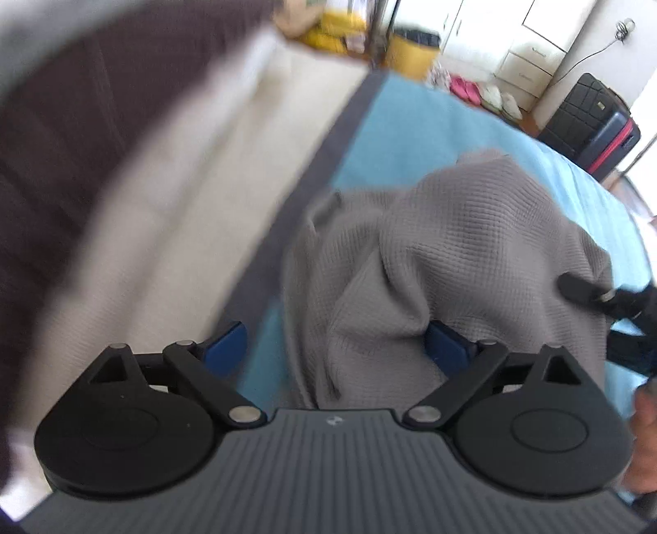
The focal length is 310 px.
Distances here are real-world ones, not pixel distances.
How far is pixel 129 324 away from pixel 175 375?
0.274ft

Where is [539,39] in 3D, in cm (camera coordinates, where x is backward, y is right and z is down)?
(-107.2, 112.7, -120.0)

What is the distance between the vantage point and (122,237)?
0.366 feet

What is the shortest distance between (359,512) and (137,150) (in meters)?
0.143

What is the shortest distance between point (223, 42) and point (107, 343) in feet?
0.551

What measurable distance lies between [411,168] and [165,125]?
0.198 m

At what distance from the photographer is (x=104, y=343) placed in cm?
10.5

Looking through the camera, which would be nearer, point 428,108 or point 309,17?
point 428,108

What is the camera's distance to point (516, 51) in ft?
3.887

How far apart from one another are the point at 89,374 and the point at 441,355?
0.128 metres

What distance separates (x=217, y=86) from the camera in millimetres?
149

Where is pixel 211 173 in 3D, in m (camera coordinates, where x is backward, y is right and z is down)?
(-0.199, -0.087, -0.059)

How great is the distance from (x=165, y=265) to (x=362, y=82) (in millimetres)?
291

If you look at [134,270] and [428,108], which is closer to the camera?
[134,270]

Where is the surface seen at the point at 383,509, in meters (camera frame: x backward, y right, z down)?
(-0.036, 0.008, 0.040)

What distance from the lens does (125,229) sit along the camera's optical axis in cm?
11.3

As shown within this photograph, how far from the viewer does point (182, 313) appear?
15.1 cm

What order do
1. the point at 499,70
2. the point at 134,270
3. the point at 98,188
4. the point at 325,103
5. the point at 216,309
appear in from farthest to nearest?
the point at 499,70
the point at 325,103
the point at 216,309
the point at 134,270
the point at 98,188

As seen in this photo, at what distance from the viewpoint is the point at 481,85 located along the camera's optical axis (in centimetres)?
137.5

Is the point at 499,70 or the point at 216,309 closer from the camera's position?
the point at 216,309

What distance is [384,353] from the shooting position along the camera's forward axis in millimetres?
127

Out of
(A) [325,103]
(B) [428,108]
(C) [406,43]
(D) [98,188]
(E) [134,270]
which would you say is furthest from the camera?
(C) [406,43]

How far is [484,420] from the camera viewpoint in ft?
0.178
